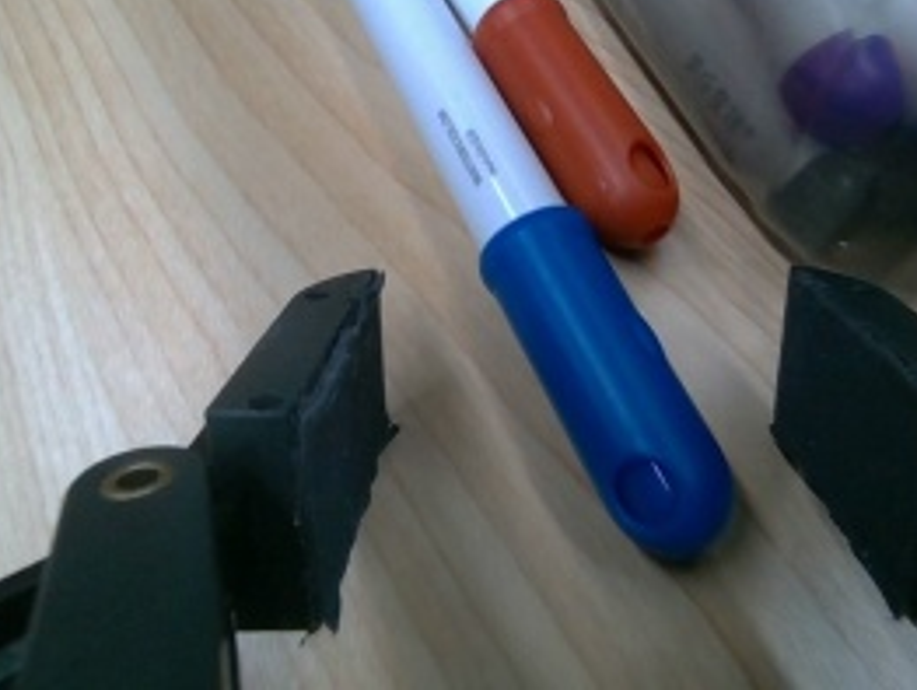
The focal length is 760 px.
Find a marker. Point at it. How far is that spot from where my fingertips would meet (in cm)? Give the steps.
Where the fingertips would meet: at (580, 315), depth ≈ 11.2 cm
Marker: at (596, 145), depth ≈ 11.3 cm
Forward = object depth − fingertip depth = 11.3 − 11.2 = 0.1 cm
Right of the fingertips ≈ 0.3 cm
Down from the fingertips ≈ -2.5 cm
Total distance = √(forward² + right² + down²) = √(0.1² + 0.3² + (-2.5)²) = 2.5 cm
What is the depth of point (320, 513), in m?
0.066
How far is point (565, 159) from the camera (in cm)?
11.5
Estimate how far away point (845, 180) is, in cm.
10.4
